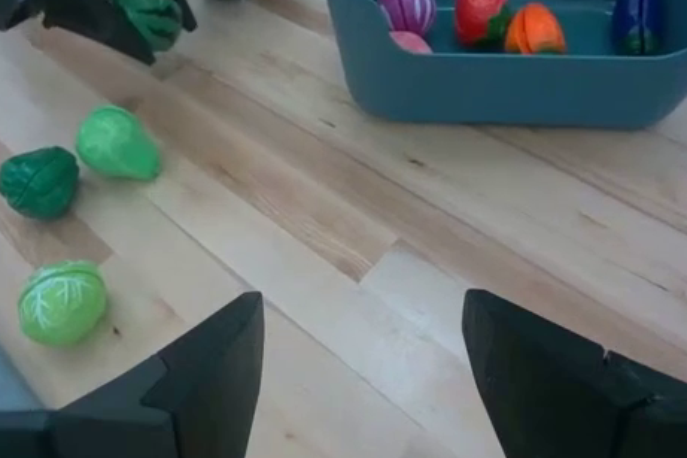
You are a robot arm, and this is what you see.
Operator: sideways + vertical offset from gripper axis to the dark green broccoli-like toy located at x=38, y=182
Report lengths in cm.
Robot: 20.4 cm to the left and 3.3 cm down
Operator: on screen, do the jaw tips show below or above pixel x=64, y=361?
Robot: above
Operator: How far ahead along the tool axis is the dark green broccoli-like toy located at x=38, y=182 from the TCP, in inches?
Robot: 8.8 in
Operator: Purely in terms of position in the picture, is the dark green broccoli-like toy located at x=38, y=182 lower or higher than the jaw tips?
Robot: higher
